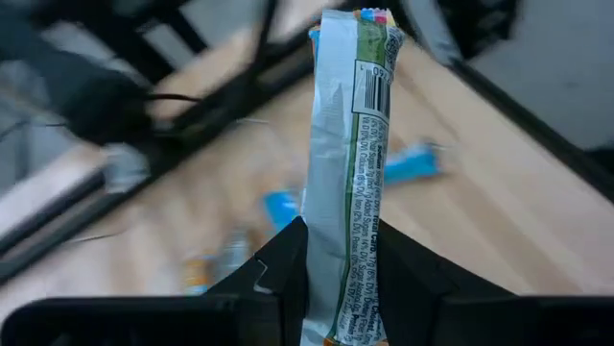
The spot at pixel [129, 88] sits 0.337 m from the camera.
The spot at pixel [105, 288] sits 0.387 m from the camera.
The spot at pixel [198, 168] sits 0.421 m from the camera.
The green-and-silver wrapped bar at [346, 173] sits 0.093 m from the camera.
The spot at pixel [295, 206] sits 0.339 m from the camera.
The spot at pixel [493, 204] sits 0.278 m from the camera.
